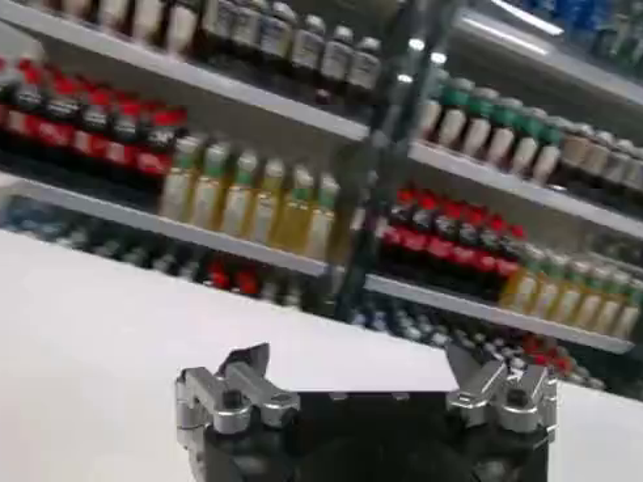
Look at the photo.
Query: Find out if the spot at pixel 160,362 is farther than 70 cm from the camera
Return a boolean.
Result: False
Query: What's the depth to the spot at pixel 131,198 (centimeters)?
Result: 105.8 cm or so.
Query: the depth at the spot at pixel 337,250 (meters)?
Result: 1.074 m from the camera.
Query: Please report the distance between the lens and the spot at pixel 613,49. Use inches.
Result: Depth: 45.7 in.
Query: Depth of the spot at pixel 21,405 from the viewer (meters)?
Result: Close to 0.304 m.
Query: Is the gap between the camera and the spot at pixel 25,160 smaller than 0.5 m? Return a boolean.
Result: False
